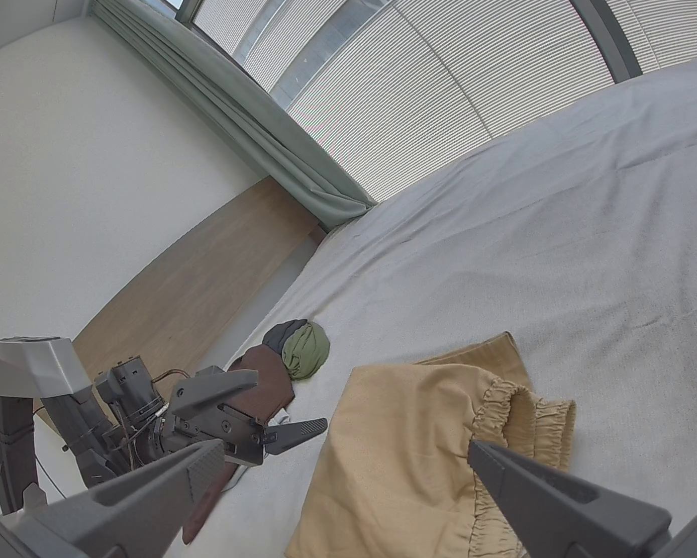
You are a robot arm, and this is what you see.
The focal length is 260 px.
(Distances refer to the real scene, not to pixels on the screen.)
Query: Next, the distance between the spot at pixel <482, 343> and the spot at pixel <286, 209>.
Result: 130.1 cm
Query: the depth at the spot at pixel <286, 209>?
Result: 137.6 cm
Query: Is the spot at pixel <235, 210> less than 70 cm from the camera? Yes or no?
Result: no
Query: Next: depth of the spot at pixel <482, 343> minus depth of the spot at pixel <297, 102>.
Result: -90.4 cm
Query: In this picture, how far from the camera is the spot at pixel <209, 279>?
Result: 98.4 cm
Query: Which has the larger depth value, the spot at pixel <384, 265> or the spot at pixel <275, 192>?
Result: the spot at pixel <275, 192>
